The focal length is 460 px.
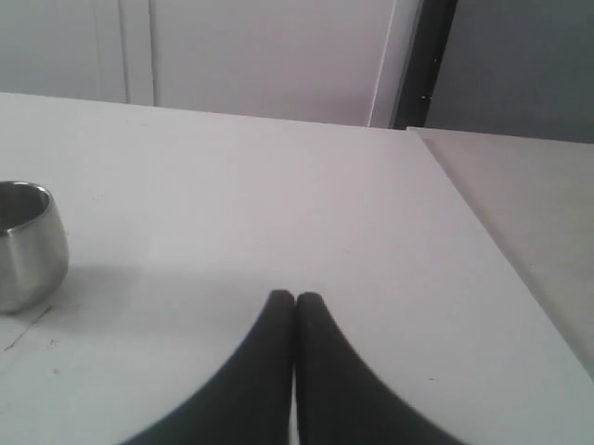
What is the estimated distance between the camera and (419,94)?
834mm

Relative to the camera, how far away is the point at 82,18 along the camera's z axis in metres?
0.802

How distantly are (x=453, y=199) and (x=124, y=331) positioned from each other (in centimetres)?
42.7

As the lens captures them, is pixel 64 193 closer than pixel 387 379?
No

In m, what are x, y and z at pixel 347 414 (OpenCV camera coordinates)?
(0.007, 0.030, 0.065)

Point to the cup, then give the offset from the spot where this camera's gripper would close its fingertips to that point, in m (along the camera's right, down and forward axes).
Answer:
(28, 245), offset (-0.188, -0.001, 0.205)

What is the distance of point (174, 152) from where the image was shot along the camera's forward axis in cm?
63.3

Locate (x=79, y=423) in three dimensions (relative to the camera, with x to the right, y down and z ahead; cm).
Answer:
(-13.4, 13.7, 28.5)

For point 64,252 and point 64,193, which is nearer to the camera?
point 64,252

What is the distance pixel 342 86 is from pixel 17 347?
670mm

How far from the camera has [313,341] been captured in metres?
0.089

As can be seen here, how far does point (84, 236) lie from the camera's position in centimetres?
44.7

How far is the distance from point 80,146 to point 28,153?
0.061m

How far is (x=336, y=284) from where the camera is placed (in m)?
0.427

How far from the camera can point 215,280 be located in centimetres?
41.3

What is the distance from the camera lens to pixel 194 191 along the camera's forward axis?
54.5 cm

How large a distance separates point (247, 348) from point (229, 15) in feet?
2.618
